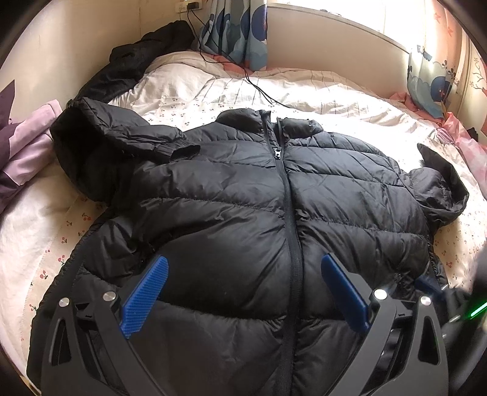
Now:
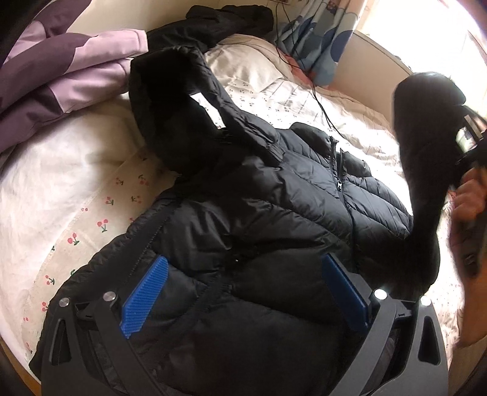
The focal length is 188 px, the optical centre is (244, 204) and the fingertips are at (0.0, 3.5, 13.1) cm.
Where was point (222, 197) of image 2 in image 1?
[132, 208]
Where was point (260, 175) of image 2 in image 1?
[146, 176]
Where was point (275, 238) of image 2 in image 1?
[164, 229]
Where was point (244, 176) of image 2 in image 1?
[136, 183]
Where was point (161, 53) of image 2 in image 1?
[64, 113]
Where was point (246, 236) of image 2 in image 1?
[143, 235]
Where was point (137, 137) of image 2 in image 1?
[72, 185]
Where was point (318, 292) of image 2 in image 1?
[217, 279]
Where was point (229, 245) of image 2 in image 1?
[134, 248]
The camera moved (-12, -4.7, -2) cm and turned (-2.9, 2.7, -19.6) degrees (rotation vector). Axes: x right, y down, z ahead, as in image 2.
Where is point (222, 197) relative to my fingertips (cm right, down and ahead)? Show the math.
In image 1: (132, 208)
Lens distortion: too large to triangulate
Estimated depth ≈ 21.2 cm
Right of the camera = (x − centre x) × depth / focal length = (222 − 244) × 21.2 / 188 = -2.5 cm
Down from the camera = (y − centre y) × depth / focal length = (197 − 204) × 21.2 / 188 = -0.8 cm
Offset = (right, down, depth) − fingertips = (-2.5, -0.8, 21.2) − (0.0, 3.5, 13.1) = (-2.5, -4.3, 8.1) cm
If I closed now, would that point be between the fingertips? no
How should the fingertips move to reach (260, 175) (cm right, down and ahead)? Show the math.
In image 1: (146, 176)
Lens distortion: too large to triangulate
Estimated depth ≈ 20.9 cm
Right of the camera = (x − centre x) × depth / focal length = (260 − 244) × 20.9 / 188 = 1.8 cm
Down from the camera = (y − centre y) × depth / focal length = (175 − 204) × 20.9 / 188 = -3.2 cm
Offset = (right, down, depth) − fingertips = (1.8, -3.2, 20.9) − (0.0, 3.5, 13.1) = (1.8, -6.7, 7.8) cm
If I closed now, would that point be between the fingertips? no
